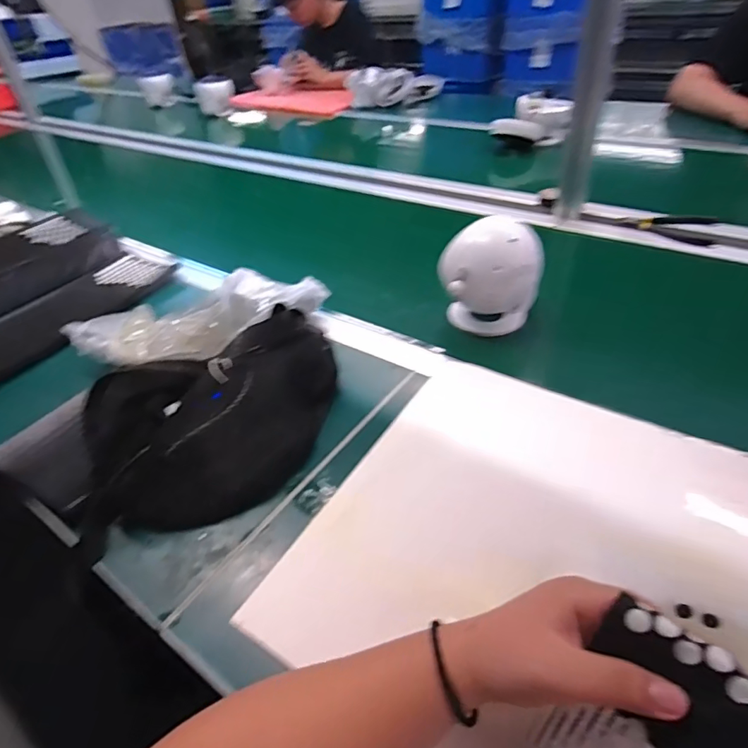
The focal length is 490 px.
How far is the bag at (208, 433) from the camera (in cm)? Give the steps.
Endpoints: (91, 477), (338, 376)
Actual span ≈ 25.5 cm
Span in pixels = sqrt((338 - 91)^2 + (477 - 376)^2) = 267 px
Depth = focal length * actual span / span in pixels = 490 * 25.5 / 267 = 46.8 cm
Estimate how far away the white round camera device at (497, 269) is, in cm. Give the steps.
Endpoints: (490, 215), (490, 337)
Actual span ≈ 14.8 cm
Span in pixels = 337 - 215 = 122 px
Depth = focal length * actual span / span in pixels = 490 * 14.8 / 122 = 59.4 cm
